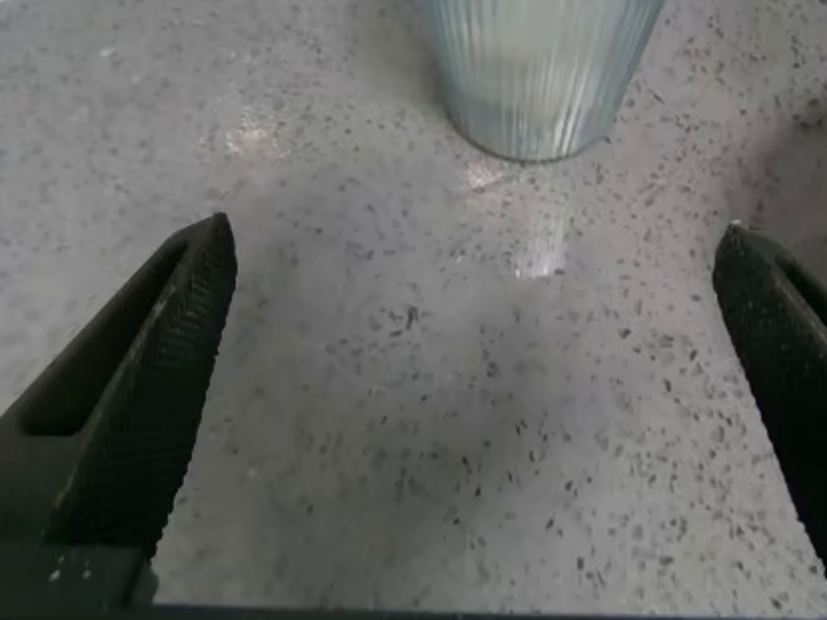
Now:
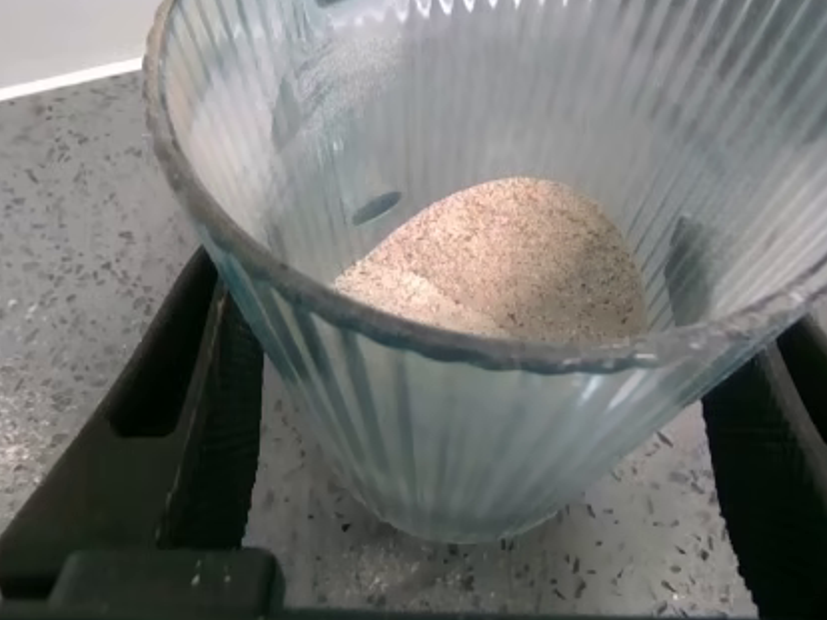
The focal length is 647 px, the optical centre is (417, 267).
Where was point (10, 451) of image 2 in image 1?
[255, 132]
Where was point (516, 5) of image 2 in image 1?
out of view
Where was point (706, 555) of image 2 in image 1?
[680, 159]
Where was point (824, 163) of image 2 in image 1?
out of view
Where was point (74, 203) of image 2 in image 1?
out of view
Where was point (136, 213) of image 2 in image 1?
out of view
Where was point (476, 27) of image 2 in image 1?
out of view
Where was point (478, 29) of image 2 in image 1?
out of view
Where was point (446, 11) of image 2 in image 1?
out of view
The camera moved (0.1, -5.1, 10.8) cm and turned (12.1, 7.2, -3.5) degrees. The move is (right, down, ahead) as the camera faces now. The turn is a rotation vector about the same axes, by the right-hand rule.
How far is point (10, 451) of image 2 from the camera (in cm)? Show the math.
In image 1: (255, 132)
Lens distortion: small
Without the rotation = (255, 132) rotated by (-12.1, -7.2, 3.5) degrees = (175, 256)
Disparity in y = 256 - 451 = -195 px
Pixels from centre = 256 - 267 = -11 px
Depth = (focal length × move down - pixels from centre × move ahead) / disparity = (647 × (-5.1) - (-11) × 10.8) / (-195) = (-3299.7 - (-118.8)) / (-195) = -3180.9 / (-195) = 16.3 cm
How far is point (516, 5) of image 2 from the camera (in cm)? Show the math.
In image 1: out of view, so can't triangulate
Depth ≈ 12.3 cm
